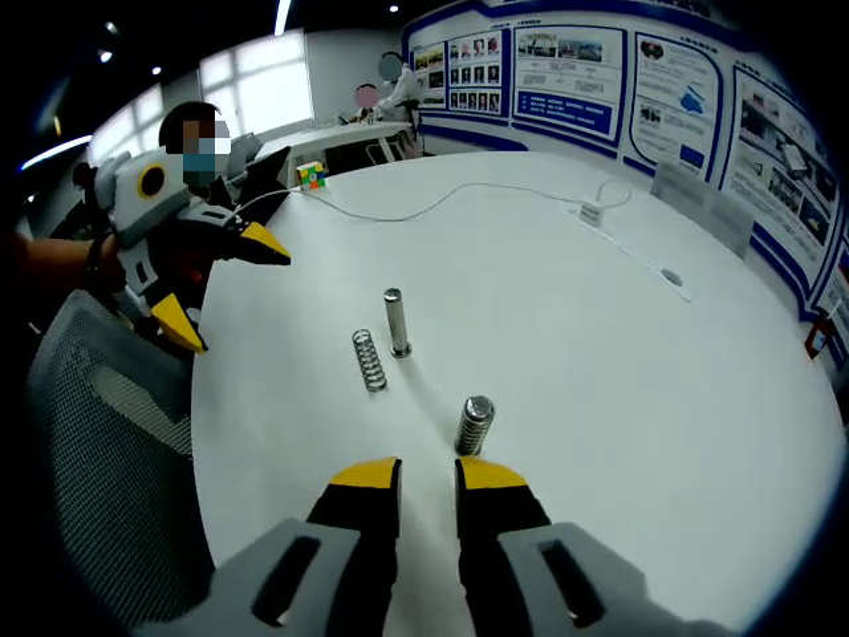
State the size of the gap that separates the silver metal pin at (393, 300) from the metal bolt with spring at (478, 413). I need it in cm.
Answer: About 8.0 centimetres
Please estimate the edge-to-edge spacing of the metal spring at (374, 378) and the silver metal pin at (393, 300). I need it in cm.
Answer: About 1.0 centimetres
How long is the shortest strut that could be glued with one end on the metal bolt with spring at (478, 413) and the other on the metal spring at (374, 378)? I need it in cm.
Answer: About 6.6 centimetres
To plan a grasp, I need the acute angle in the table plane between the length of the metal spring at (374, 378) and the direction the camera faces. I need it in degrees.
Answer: About 20 degrees
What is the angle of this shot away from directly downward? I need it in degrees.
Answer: About 45 degrees
